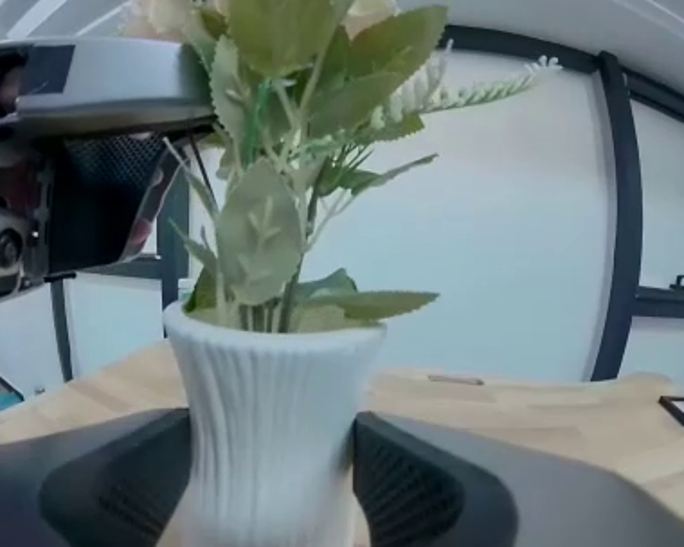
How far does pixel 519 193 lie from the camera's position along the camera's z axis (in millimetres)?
848

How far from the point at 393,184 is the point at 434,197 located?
138mm

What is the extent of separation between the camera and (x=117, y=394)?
328 millimetres

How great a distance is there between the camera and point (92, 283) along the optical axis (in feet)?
3.27

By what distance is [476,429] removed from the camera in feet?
1.29

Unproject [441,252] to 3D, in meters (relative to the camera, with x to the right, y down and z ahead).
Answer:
(0.323, -0.066, 0.887)

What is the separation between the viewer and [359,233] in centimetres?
90.2

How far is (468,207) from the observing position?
867mm

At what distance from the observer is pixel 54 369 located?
973 millimetres

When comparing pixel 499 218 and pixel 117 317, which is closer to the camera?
pixel 499 218

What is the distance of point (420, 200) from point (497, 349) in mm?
567

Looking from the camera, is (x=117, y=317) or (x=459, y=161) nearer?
(x=459, y=161)

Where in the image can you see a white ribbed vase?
[269,459]

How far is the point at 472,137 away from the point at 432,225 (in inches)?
12.82

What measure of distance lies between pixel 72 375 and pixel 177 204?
1.36m

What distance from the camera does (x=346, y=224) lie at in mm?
902

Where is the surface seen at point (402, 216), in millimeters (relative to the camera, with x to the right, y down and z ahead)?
(196, -181, 887)
